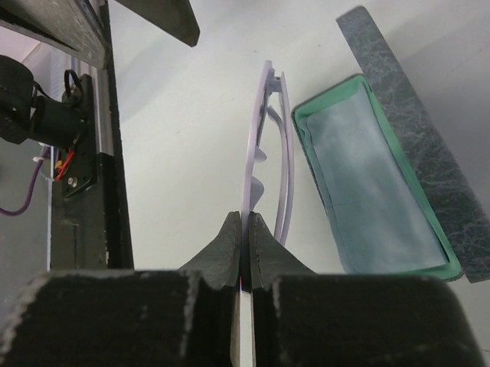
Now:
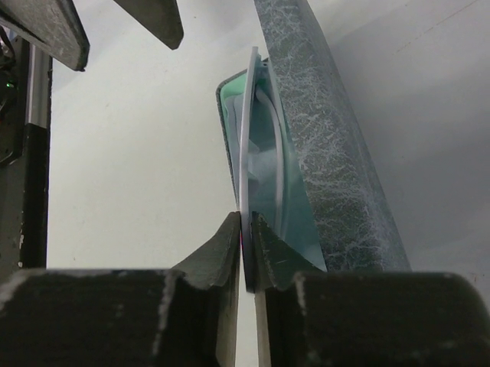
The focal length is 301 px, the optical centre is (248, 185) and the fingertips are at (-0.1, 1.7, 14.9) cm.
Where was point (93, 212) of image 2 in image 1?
[177, 226]
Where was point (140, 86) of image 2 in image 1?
[209, 114]
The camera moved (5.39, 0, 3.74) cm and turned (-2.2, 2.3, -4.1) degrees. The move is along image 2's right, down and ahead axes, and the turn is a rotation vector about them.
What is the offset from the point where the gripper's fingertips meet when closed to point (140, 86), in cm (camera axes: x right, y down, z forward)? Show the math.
Same point in image 1: (209, 114)
Lens distortion: small
Corrected for the turn = (209, 114) rotated by (2.2, -2.3, 4.1) degrees = (202, 98)
Parallax in x = 202 − 140 = 62 px
Pixels from centre = 202 − 248 = -46 px
Depth = (focal length × move right − pixels from centre × move ahead) ÷ parallax = (301 × 5.39 − (-46) × 3.74) ÷ 62 = (1622.39 − (-172.04)) ÷ 62 = 1794.43 ÷ 62 = 28.9 cm
Right of the camera ≈ -10.5 cm
Down from the camera ≈ -9.6 cm
From the fingertips = (right, down, depth) − fingertips = (-10.5, -9.6, 28.9) − (-0.1, 1.7, 14.9) = (-10.4, -11.3, 14.0) cm
Would closing now pinch that exact spot? no
